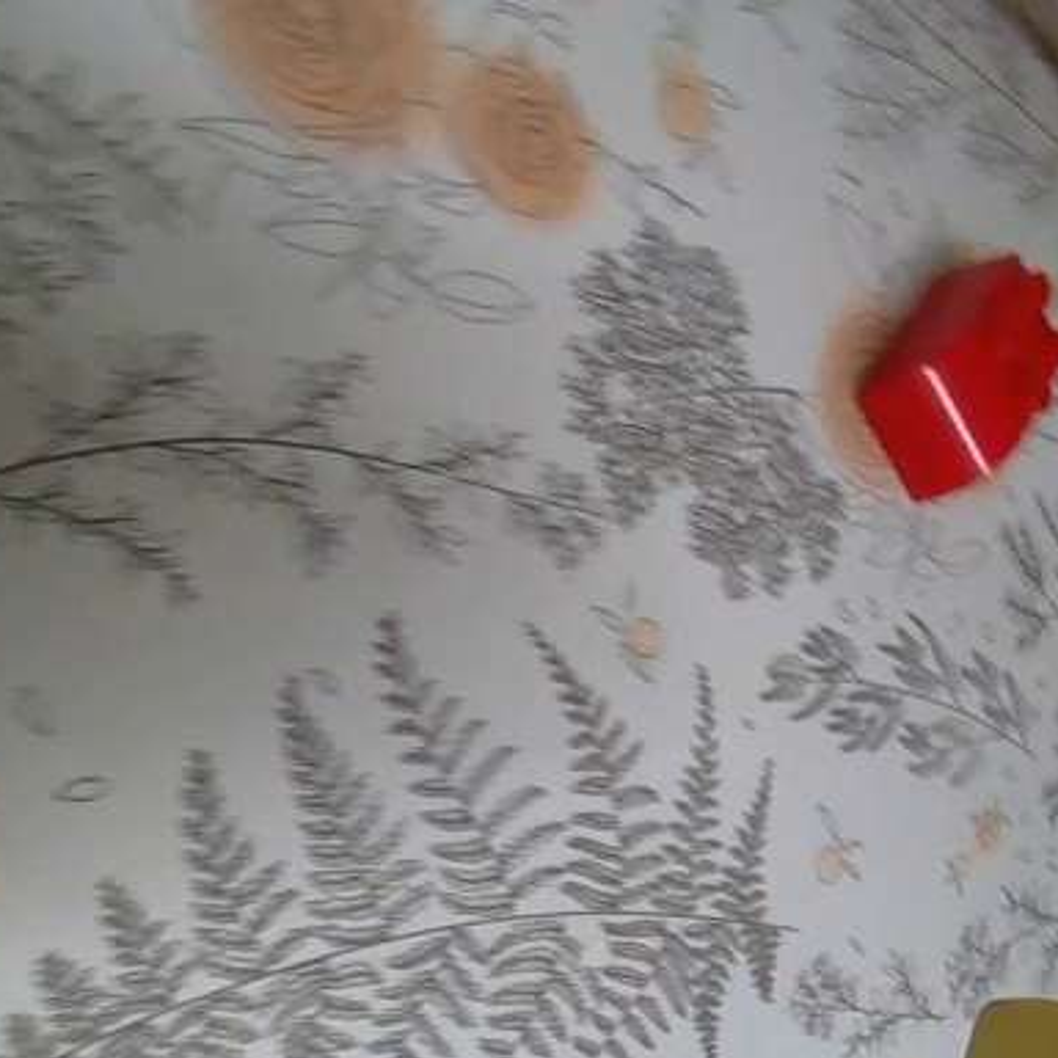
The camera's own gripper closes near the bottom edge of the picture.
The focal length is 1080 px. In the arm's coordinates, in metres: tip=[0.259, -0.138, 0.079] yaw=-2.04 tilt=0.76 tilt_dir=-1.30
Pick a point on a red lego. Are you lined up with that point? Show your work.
Red lego: pixel (962, 378)
Going straight down, the gripper lands at: (156, 927)
Offset right in the picture ~ 0.169 m
Offset up in the picture ~ 0.097 m
Picture right, in the arm's axes = (cos(yaw), sin(yaw)) = (cos(-2.04), sin(-2.04)) = (-0.452, -0.892)
Picture up, in the arm's axes = (-sin(yaw), cos(yaw)) = (0.892, -0.452)
Move = offset right * picture right + offset up * picture up = 0.169 * (-0.452, -0.892) + 0.097 * (0.892, -0.452) = (0.010, -0.195) m
Goal = tip + move = (0.259, -0.138) + (0.010, -0.195) = (0.269, -0.333) m
Distance to move = sqrt(0.010**2 + (-0.195)**2) = 0.195 m
Lined up (within 0.02 m)? 0.195 >= 0.02, so no
